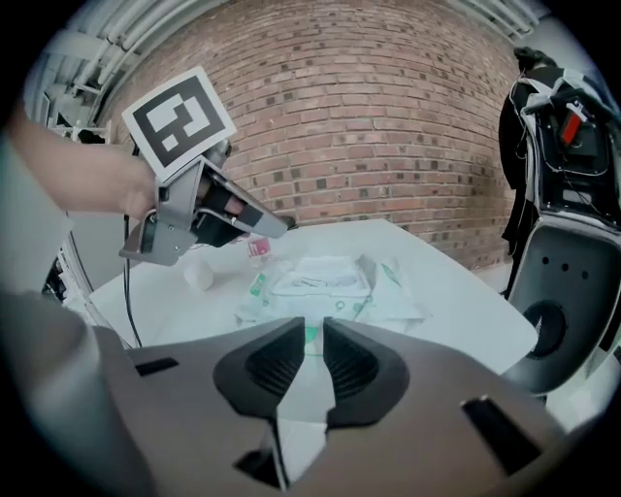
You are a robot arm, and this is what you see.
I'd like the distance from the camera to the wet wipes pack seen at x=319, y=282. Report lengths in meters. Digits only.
0.148
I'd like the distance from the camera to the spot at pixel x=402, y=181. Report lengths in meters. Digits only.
0.548
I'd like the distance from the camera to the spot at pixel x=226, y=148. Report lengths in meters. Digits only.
0.126
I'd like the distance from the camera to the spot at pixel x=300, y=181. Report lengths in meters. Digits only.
0.584
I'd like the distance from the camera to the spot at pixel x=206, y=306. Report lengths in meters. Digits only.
0.192
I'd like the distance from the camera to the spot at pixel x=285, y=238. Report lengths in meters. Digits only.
0.489
